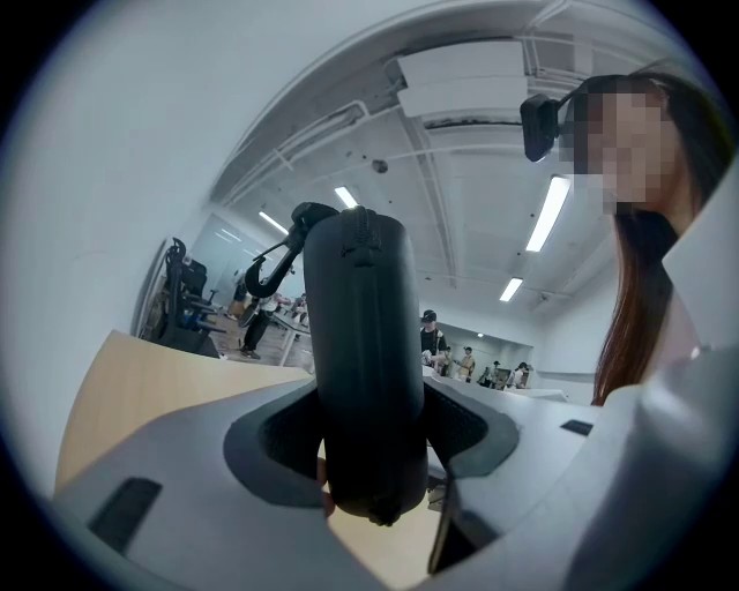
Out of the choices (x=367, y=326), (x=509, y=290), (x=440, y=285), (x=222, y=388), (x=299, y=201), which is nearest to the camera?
(x=367, y=326)

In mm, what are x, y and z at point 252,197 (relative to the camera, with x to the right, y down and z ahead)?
(-3334, -2679, 3975)

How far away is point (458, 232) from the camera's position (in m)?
3.111

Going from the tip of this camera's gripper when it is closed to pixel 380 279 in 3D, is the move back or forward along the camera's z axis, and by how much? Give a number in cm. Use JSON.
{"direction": "back", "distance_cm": 3.8}

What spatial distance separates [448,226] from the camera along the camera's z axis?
10.015 feet

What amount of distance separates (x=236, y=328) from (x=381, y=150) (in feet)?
14.583

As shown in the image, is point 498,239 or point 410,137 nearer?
point 410,137

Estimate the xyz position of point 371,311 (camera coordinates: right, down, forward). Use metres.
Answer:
(0.000, 0.007, 0.070)

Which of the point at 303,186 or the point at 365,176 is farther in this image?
the point at 303,186

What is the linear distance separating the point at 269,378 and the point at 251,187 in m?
3.650

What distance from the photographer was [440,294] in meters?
5.391

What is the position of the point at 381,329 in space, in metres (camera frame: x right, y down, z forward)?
(0.004, 0.015, 0.070)

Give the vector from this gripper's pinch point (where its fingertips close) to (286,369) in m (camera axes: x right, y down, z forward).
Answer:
(-0.507, 0.399, 0.816)

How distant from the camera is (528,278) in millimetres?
3335

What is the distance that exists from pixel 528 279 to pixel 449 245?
2.195 meters

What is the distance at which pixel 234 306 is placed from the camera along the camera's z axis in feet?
13.399

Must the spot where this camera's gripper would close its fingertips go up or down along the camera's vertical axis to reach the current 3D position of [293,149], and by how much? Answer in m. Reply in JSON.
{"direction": "up", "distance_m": 1.886}

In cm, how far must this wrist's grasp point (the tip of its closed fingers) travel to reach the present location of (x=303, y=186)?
452.1

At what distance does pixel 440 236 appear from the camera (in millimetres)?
3424

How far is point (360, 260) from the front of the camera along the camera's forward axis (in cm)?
7.0

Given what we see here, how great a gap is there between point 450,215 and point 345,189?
1853 millimetres

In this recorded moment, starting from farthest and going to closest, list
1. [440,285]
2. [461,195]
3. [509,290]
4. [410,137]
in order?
1. [440,285]
2. [509,290]
3. [461,195]
4. [410,137]

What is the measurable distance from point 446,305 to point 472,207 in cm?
344.0

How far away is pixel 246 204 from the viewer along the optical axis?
4.086 metres

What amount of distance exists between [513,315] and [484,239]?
10.252ft

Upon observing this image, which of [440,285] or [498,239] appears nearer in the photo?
[498,239]

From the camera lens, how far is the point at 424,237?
150.00 inches
